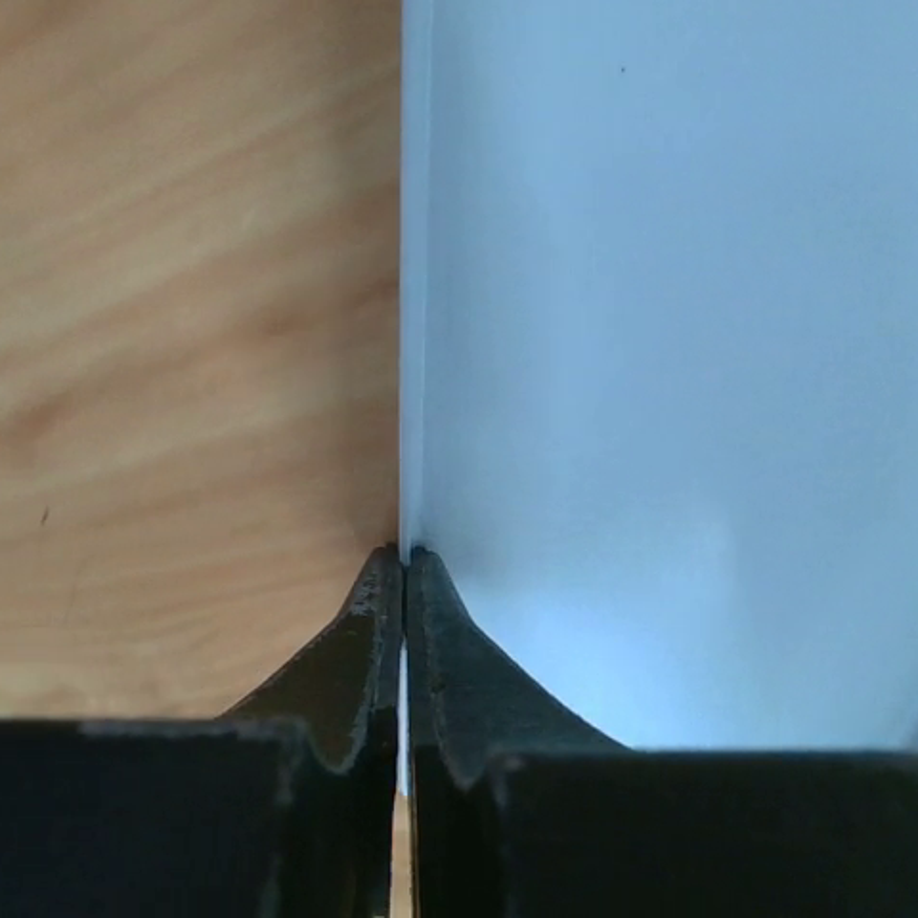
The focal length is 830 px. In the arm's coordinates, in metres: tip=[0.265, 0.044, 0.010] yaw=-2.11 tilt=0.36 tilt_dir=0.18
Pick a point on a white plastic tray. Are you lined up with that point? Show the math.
White plastic tray: at (808, 234)
Where the gripper would land: (409, 556)
Gap right in the image ≈ 0.050 m
Gap up in the image ≈ 0.066 m
Image right, in the arm's axes = (cos(yaw), sin(yaw)) = (cos(-2.11), sin(-2.11)) = (-0.513, -0.858)
Image up, in the arm's axes = (-sin(yaw), cos(yaw)) = (0.858, -0.513)
Move = gap right * image right + gap up * image up = 0.050 * (-0.513, -0.858) + 0.066 * (0.858, -0.513) = (0.031, -0.077) m
New position = tip + move = (0.265, 0.044) + (0.031, -0.077) = (0.296, -0.033) m
Distance to move = sqrt(0.031^2 + (-0.077)^2) = 0.083 m
Lined up (within 0.02 m)? 0.083 >= 0.02, so no
